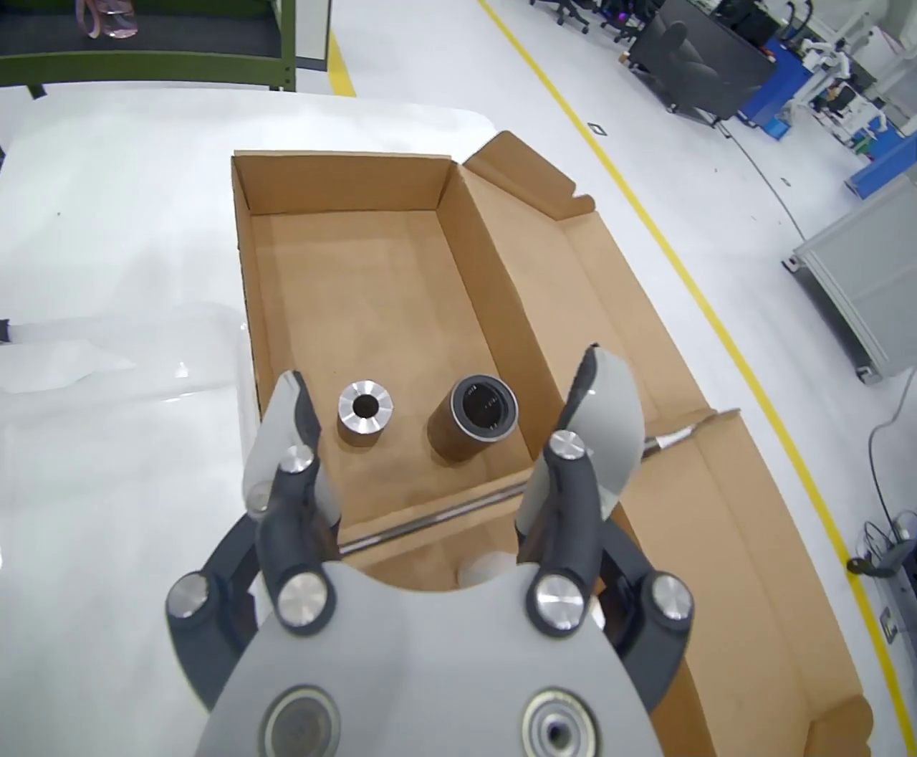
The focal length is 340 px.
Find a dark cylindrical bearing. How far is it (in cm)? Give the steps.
Location: (478, 411)
Edge pixels: (453, 386), (487, 446)
Apparent span = √((487 − 453)² + (446 − 386)²) = 69 px
True span ≈ 4.8 cm
Distance from the camera = focal length × true span / apparent span = 340 × 4.8 / 69 = 23.7 cm
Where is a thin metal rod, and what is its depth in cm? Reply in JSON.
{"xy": [507, 492], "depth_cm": 22.9}
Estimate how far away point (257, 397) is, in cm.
18.9
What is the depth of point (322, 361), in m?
0.300
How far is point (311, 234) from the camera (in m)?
0.350
